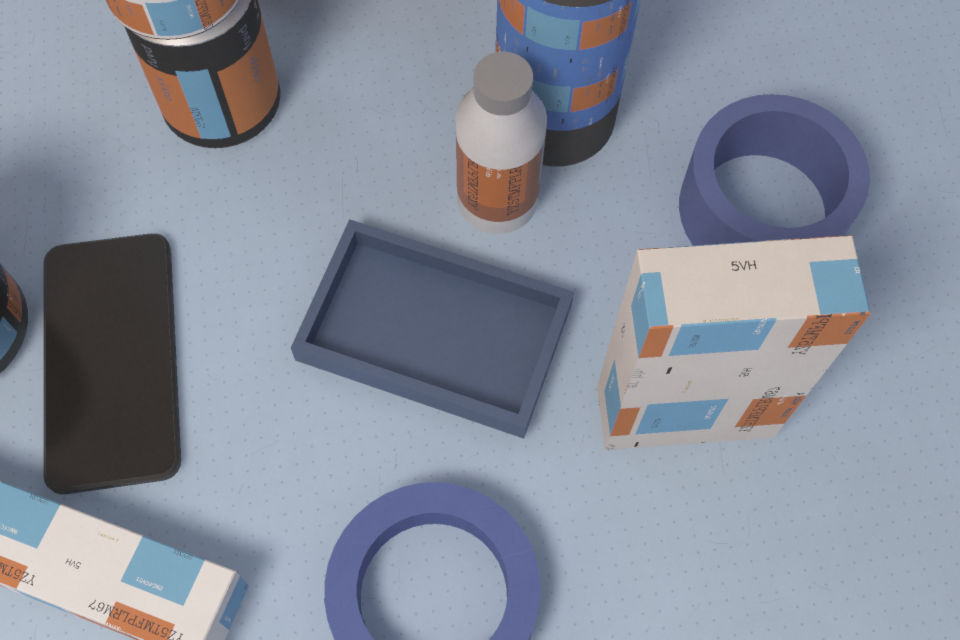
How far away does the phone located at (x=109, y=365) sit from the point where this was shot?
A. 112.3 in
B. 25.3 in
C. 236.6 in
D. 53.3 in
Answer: B
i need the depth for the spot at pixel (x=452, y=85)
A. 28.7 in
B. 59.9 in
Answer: A
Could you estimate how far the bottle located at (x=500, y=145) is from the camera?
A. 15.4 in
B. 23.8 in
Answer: B
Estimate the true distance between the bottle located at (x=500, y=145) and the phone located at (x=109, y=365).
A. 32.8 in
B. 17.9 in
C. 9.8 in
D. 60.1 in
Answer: C
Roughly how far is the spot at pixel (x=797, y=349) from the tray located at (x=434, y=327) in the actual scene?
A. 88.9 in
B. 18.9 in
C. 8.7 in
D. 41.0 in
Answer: C
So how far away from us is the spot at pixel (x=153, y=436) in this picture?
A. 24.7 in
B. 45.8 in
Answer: A
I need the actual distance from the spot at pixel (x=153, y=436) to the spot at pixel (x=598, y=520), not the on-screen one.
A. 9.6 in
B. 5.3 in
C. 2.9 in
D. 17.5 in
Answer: A
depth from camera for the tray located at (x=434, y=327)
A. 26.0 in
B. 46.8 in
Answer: A
